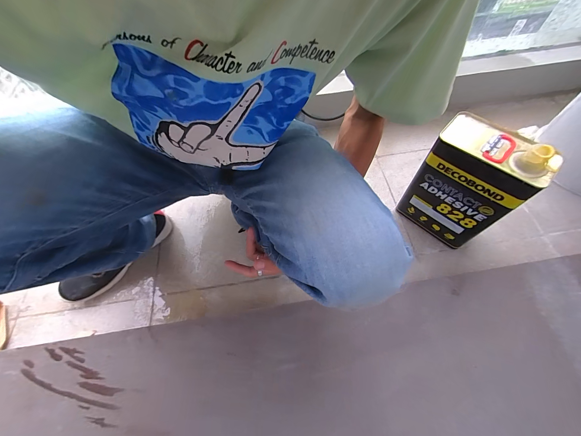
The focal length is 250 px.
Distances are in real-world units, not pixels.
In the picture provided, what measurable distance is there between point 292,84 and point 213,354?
473 millimetres

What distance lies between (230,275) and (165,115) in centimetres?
39.5

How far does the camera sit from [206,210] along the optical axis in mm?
654

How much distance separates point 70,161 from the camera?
10.66 inches

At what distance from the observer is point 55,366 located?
0.45m

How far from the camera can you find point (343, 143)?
0.42 m

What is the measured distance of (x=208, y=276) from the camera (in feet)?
1.88

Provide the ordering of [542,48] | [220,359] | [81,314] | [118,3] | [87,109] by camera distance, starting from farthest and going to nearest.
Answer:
[542,48]
[81,314]
[220,359]
[87,109]
[118,3]

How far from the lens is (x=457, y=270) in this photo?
54.2cm

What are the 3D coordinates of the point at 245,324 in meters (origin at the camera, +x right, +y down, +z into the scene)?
(-0.090, 0.213, 0.498)

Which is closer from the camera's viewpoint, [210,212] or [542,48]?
[210,212]

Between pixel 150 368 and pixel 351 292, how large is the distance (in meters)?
0.44

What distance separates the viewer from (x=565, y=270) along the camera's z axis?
52.5cm

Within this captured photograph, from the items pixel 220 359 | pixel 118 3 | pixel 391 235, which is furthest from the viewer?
pixel 220 359

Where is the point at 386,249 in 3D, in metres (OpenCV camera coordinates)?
(0.080, 0.027, 0.209)

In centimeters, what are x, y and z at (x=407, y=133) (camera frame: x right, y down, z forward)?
(35.2, -25.5, 75.5)

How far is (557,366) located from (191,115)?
737 millimetres

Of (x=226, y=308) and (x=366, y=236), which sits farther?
(x=226, y=308)

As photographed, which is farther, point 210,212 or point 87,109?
point 210,212

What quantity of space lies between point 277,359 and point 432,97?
1.602 ft

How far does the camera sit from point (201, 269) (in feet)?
1.91

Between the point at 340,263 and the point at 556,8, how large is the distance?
100.8cm

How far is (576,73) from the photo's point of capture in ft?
2.45
